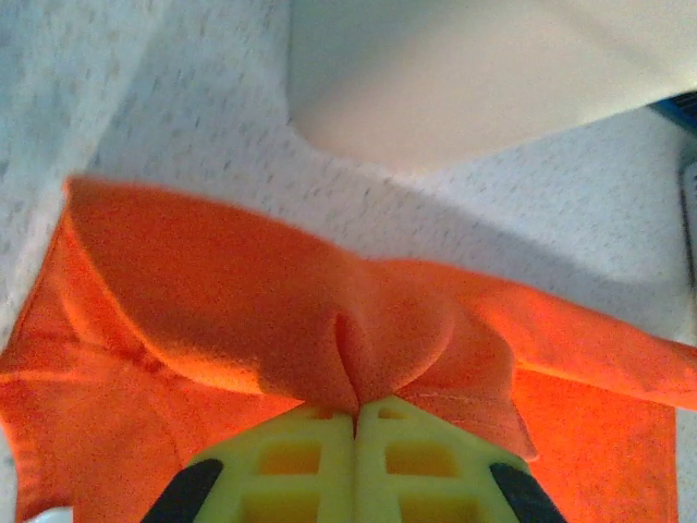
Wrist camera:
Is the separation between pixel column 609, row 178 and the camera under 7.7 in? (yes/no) No
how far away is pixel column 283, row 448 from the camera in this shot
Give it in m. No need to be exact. 0.07
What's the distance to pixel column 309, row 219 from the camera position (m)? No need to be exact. 0.24
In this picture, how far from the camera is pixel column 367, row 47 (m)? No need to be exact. 0.17
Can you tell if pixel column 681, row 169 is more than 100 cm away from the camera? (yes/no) No
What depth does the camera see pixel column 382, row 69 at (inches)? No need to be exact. 7
